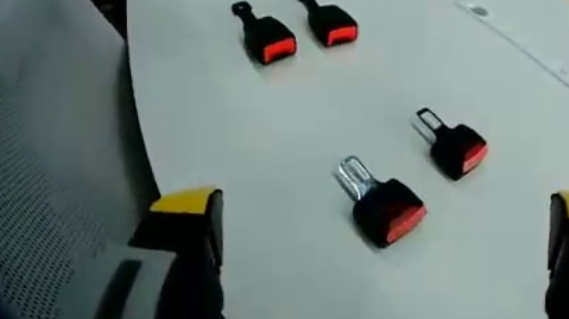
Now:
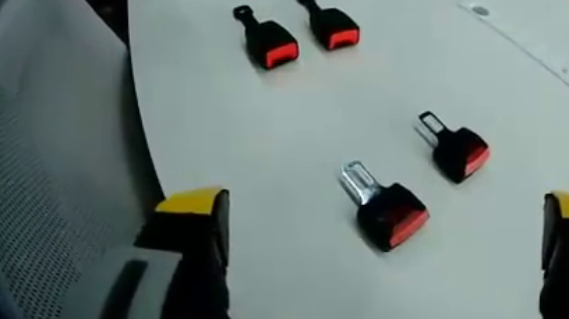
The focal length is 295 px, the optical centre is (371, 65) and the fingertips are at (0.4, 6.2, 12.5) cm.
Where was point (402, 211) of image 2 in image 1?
[399, 206]
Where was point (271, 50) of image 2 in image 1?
[269, 45]
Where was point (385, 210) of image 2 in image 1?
[381, 205]
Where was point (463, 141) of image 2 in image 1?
[461, 138]
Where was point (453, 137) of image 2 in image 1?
[451, 133]
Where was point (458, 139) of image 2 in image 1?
[456, 136]
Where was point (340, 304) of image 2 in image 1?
[337, 302]
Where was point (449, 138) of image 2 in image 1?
[447, 135]
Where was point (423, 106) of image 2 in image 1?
[420, 102]
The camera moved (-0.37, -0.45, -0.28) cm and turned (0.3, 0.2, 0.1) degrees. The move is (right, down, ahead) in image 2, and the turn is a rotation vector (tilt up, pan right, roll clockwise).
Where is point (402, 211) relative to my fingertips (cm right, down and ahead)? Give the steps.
Same point in image 1: (399, 206)
Lens distortion: too large to triangulate
Depth ≈ 22.1 cm
Right of the camera ≈ 2.5 cm
Down from the camera ≈ 12.0 cm
Offset = (right, down, depth) - fingertips = (2.5, 12.0, 22.1) - (0.4, 6.2, 12.5) = (2.1, 5.8, 9.6) cm
Is that point where the fingertips would close? no
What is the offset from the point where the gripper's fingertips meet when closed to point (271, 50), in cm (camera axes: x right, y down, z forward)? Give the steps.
Same point in image 1: (269, 45)
Lens distortion: small
With the camera's turn undone = (269, 45) rotated by (-0.3, -0.2, -0.1) degrees = (268, 47)
Disparity in x = 268 - 271 = -3 px, too small to triangulate
Depth ≈ 32.7 cm
Right of the camera ≈ -11.6 cm
Down from the camera ≈ -1.7 cm
Offset = (right, down, depth) - fingertips = (-11.6, -1.7, 32.7) - (0.4, 6.2, 12.5) = (-12.0, -7.9, 20.2) cm
Is that point where the fingertips would close? no
